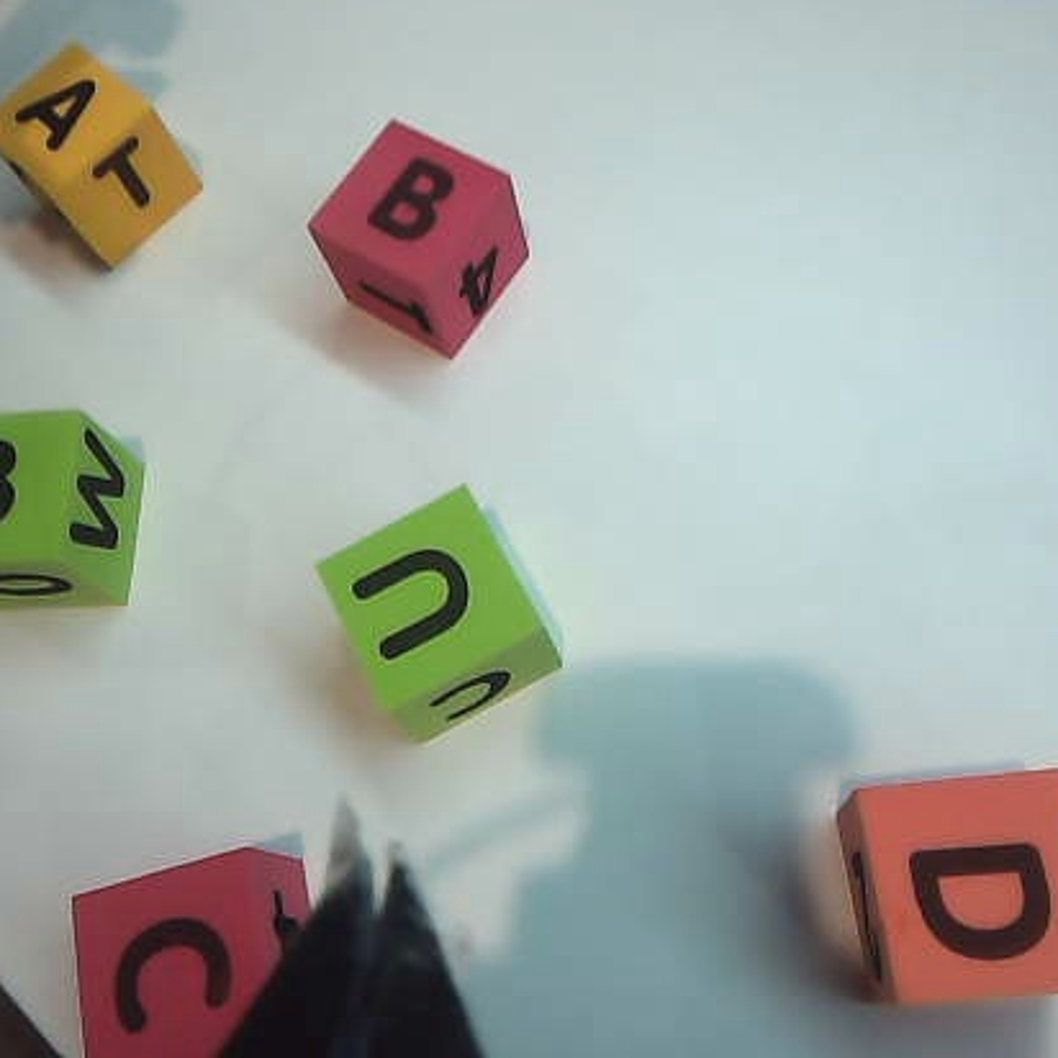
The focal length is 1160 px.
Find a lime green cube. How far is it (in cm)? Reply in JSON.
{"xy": [26, 520], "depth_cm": 36.9}
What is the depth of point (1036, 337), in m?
0.392
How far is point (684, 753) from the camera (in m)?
0.357
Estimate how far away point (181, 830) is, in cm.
37.2
